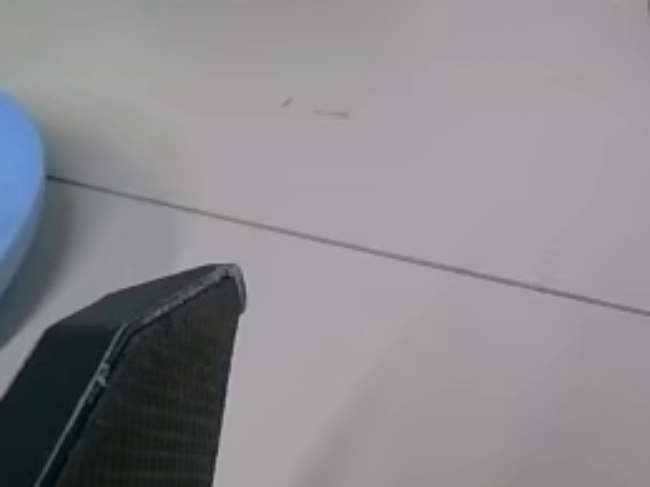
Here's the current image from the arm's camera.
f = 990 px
From the camera's point of view, which is nearer: pixel (16, 297) or pixel (638, 69)? Answer in JSON.
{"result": "pixel (16, 297)"}
Which of pixel (214, 367) and pixel (119, 422) is the camera farther from? Answer in JSON.
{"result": "pixel (214, 367)"}
Out of pixel (515, 375) and pixel (302, 214), which is closer in? Answer in JSON.
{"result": "pixel (515, 375)"}
Depth estimate for pixel (560, 330), please. Answer in cm. Roughly is fine. Answer in JSON.
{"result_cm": 25}
